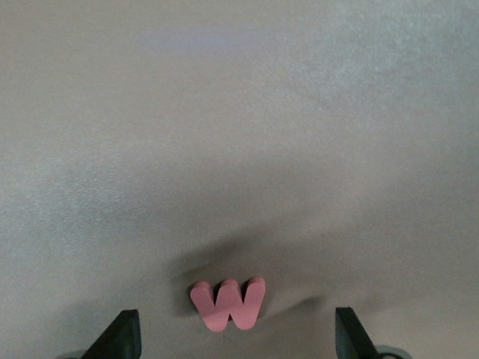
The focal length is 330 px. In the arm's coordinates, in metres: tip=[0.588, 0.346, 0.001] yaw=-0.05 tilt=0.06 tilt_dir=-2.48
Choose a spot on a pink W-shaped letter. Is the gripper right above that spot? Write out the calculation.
Pink W-shaped letter: at (229, 304)
Spot straight below the gripper: (238, 313)
Offset right in the image ≈ -0.004 m
Offset up in the image ≈ 0.006 m
Image right, in the arm's axes = (cos(yaw), sin(yaw)) = (cos(-0.05), sin(-0.05)) = (0.999, -0.050)
Image up, in the arm's axes = (-sin(yaw), cos(yaw)) = (0.050, 0.999)
Move = offset right * image right + offset up * image up = -0.004 * (0.999, -0.050) + 0.006 * (0.050, 0.999) = (-0.004, 0.006) m
Target = tip + move = (0.588, 0.346) + (-0.004, 0.006) = (0.584, 0.352) m
Length of the move = sqrt((-0.004)^2 + 0.006^2) = 0.007 m
Lined up (within 0.02 m)? 0.007 < 0.02, so yes
